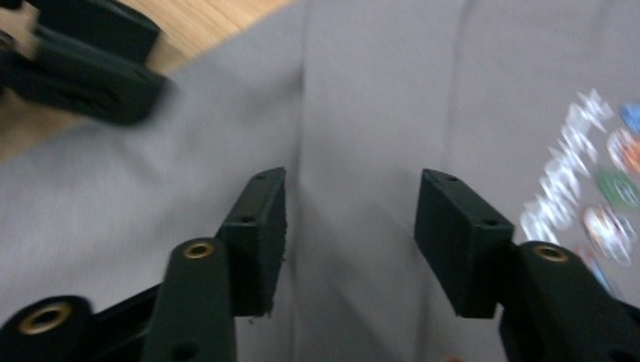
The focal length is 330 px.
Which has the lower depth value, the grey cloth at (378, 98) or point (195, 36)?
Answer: the grey cloth at (378, 98)
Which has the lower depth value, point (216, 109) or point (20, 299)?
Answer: point (20, 299)
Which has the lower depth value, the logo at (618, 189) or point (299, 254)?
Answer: point (299, 254)
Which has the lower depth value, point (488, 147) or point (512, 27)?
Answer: point (488, 147)
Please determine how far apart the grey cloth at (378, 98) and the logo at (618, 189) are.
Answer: about 4.5in
